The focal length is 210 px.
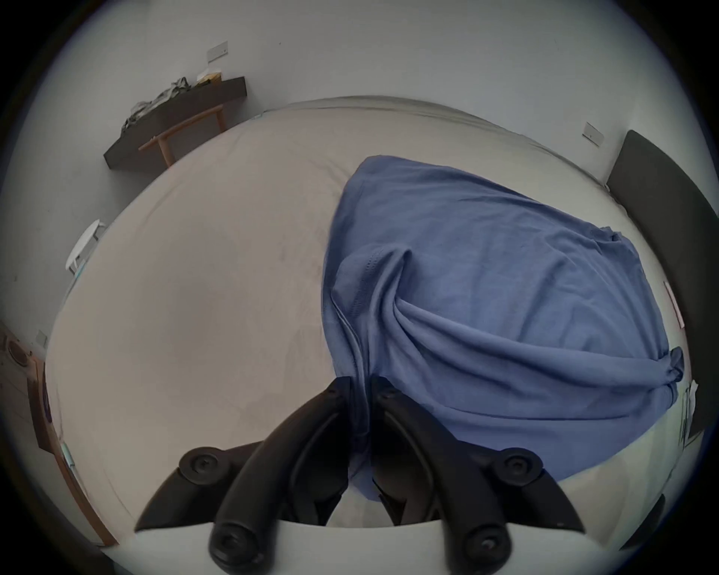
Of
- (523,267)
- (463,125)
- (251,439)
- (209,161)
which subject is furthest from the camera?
(463,125)

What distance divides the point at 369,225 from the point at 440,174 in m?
0.147

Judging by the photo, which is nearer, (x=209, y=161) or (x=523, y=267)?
(x=523, y=267)

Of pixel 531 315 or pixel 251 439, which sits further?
pixel 531 315

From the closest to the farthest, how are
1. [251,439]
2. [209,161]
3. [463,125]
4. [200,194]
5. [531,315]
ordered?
[251,439] < [531,315] < [200,194] < [209,161] < [463,125]

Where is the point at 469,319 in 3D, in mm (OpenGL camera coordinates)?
(76, -21, -135)

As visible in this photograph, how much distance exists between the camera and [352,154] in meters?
0.303

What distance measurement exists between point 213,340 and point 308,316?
76 millimetres

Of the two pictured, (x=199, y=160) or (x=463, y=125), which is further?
(x=463, y=125)

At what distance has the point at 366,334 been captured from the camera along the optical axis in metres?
0.130

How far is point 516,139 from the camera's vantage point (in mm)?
584

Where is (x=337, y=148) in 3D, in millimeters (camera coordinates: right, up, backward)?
(-39, 244, -319)

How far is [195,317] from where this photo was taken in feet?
0.455

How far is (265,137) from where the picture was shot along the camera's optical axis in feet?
1.300

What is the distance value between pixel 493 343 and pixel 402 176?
219 millimetres

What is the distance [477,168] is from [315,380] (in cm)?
40.0

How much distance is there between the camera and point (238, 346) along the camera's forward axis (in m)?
0.128

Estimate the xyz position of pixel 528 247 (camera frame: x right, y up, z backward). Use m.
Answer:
(0.182, 0.045, -0.181)

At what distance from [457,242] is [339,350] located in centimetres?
14.1

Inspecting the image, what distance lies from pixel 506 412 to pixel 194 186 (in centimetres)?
49.8

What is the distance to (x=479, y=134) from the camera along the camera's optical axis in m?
0.487

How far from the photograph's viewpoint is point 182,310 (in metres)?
0.141

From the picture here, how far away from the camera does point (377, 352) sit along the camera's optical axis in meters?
0.124
